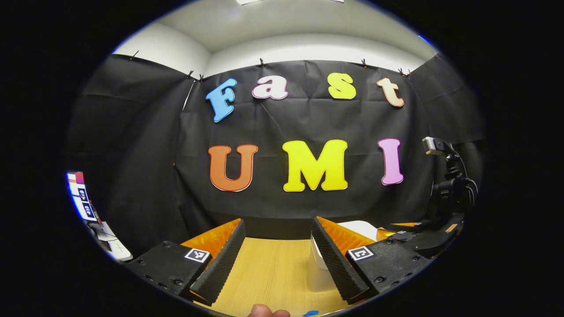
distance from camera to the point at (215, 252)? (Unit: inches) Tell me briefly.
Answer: About 2.8 in.
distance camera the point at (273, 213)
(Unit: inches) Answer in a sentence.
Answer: The point at (273, 213) sits about 27.5 in away.
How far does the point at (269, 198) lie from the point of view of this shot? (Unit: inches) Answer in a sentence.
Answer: Its depth is about 28.0 in.
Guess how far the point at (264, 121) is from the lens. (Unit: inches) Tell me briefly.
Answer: Depth: 30.9 in.
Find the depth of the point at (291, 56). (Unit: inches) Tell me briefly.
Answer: Maybe 33.1 in.
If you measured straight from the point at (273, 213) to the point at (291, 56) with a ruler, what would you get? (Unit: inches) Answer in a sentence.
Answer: The distance is about 51.4 in.
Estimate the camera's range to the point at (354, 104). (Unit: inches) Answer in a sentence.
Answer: The camera is 28.2 in from the point at (354, 104).
